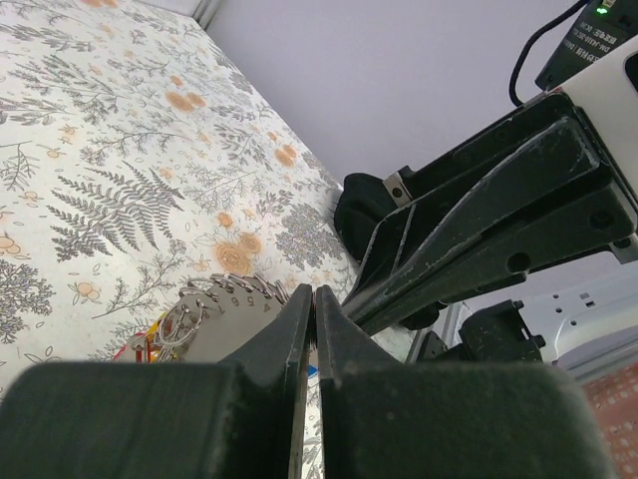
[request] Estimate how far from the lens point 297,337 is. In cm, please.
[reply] 9.4 cm
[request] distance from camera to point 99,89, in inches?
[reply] 17.1 in
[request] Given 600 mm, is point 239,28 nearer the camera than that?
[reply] Nope
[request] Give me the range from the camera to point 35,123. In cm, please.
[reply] 34.6 cm
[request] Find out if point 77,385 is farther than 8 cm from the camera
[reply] Nope
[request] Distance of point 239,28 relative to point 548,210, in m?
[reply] 0.812 m
